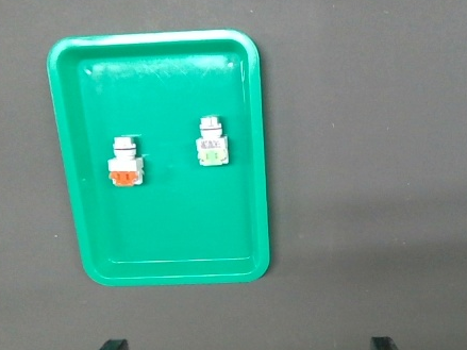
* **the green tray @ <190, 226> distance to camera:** 58.8 centimeters
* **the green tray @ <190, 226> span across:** 26.5 centimeters
